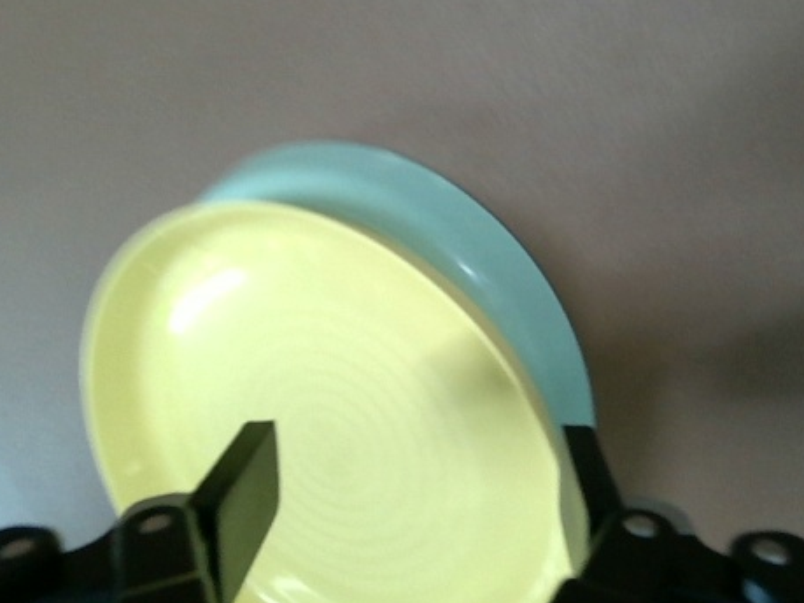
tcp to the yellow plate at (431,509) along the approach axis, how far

0.046 m

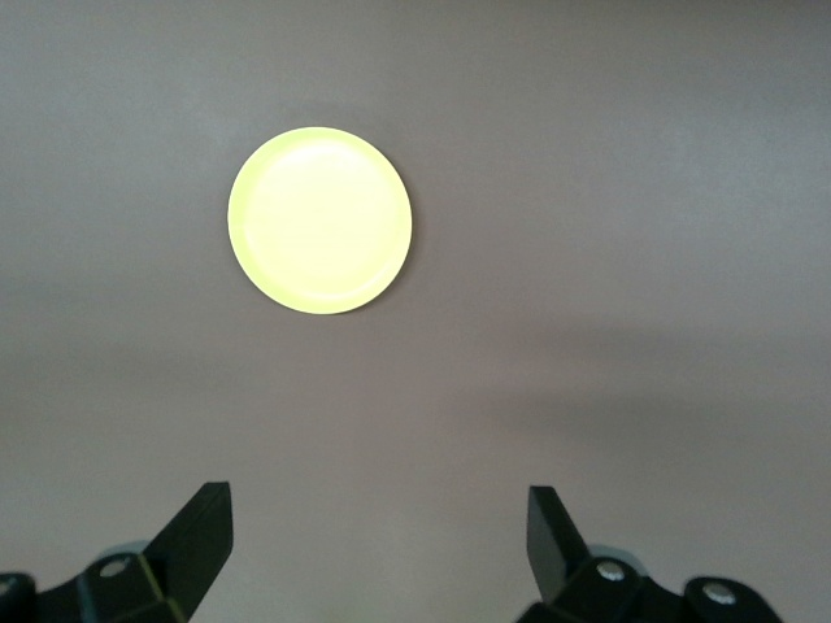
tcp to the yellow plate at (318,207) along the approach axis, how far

0.368 m

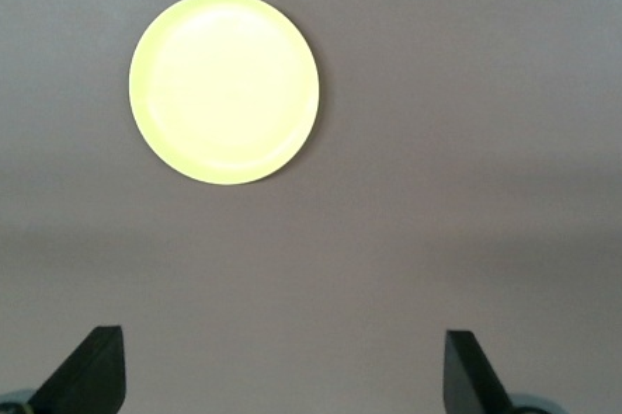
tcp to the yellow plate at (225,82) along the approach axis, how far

0.383 m

